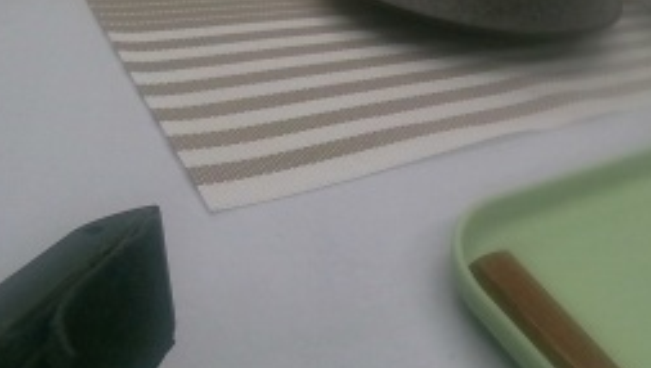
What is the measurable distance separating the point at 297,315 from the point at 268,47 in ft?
0.59

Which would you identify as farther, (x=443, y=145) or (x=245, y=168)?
(x=443, y=145)

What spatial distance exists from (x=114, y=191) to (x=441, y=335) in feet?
0.40

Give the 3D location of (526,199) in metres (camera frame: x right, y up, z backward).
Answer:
(0.074, -0.006, -0.198)

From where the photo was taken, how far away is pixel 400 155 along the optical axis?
0.761 feet

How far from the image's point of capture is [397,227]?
197 mm

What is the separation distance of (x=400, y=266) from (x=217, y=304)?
0.06 metres

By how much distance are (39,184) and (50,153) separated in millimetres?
18

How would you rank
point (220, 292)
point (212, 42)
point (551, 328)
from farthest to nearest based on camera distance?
point (212, 42) → point (220, 292) → point (551, 328)

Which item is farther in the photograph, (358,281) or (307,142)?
(307,142)

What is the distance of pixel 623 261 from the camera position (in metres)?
0.19

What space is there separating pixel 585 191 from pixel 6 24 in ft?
0.93

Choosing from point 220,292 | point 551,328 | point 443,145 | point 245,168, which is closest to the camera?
point 551,328

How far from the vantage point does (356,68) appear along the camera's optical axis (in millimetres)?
294

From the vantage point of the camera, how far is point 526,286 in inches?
6.18

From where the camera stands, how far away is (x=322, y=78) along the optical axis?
28.1 centimetres

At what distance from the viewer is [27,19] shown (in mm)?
303

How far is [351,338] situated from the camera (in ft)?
0.51

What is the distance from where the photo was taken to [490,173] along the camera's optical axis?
228mm

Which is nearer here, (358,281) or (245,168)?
(358,281)

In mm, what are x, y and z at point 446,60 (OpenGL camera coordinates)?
(69, 69, -313)

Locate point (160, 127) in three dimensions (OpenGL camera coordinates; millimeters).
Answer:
(-65, 22, -234)

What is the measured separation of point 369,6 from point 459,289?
25.2 cm
